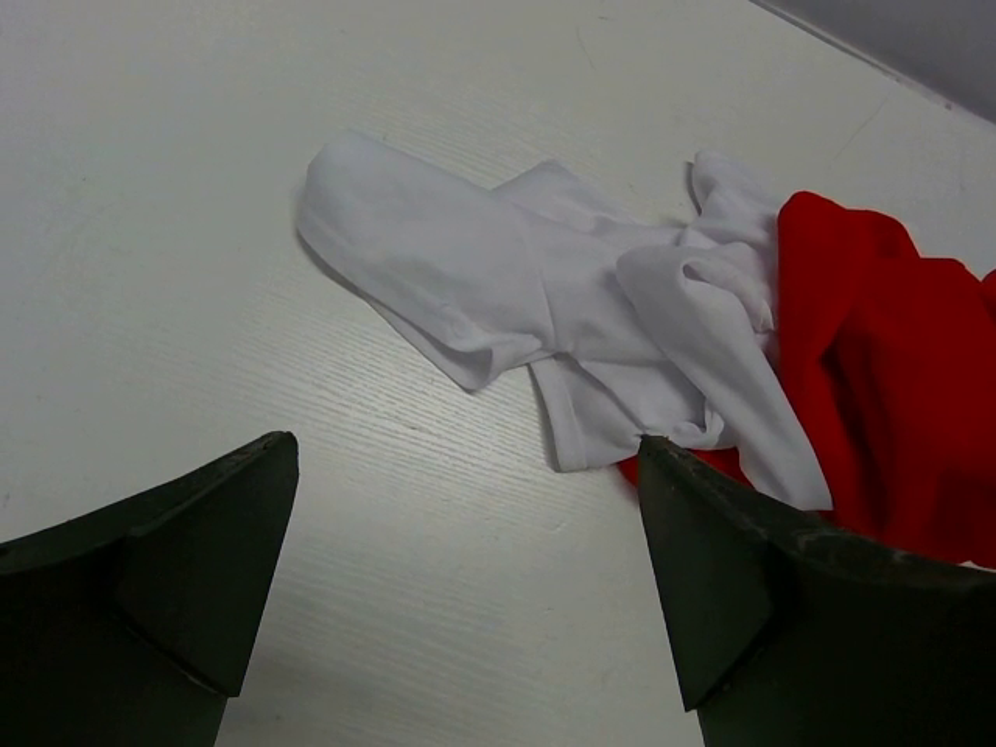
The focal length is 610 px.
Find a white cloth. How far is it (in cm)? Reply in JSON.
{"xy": [641, 326], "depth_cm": 33.4}
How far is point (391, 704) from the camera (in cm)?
30.4
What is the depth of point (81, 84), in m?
0.33
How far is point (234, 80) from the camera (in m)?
0.35
